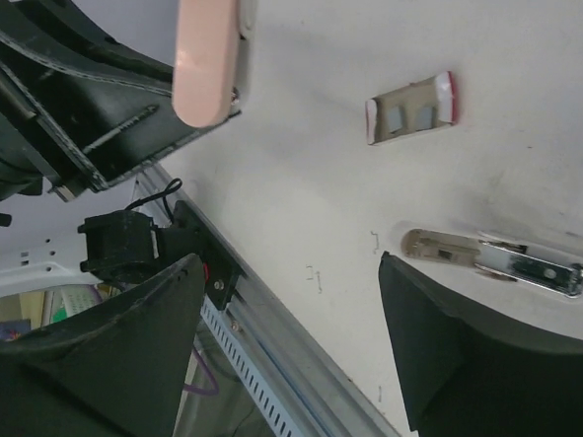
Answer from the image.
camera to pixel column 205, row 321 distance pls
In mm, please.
538 millimeters

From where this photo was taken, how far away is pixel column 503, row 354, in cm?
6.2 centimeters

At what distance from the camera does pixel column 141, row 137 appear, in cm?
20.5 centimeters

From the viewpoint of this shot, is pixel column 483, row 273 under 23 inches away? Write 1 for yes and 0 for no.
1

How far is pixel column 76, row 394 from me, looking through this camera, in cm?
6.3 centimeters

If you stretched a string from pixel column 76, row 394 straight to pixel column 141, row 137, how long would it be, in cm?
16.6 centimeters

